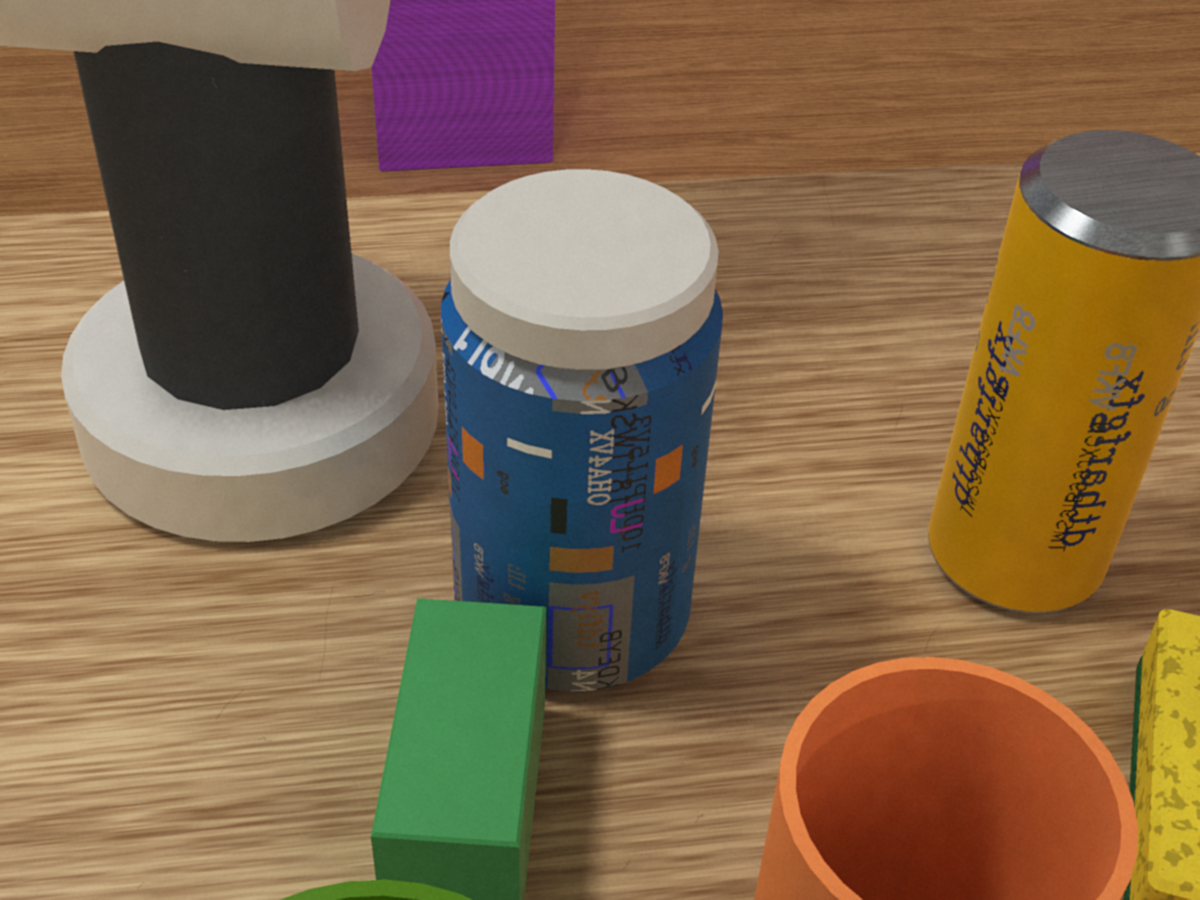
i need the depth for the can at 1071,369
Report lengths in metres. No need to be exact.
0.38 m
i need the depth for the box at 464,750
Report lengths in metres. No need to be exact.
0.36 m
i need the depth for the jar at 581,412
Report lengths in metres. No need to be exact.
0.35 m
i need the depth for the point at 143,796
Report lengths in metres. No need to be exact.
0.39 m
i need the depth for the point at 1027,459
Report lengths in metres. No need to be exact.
0.41 m
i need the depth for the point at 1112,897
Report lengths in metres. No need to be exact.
0.27 m
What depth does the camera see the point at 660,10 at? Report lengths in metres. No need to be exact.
2.20 m
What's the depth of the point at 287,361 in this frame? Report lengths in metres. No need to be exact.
0.44 m
